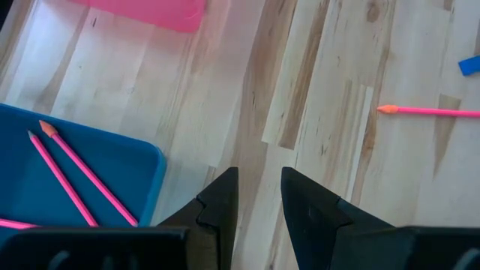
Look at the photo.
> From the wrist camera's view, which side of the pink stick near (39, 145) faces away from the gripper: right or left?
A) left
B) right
A
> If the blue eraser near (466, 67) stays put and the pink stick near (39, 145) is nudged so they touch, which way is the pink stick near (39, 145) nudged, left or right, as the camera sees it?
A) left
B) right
B
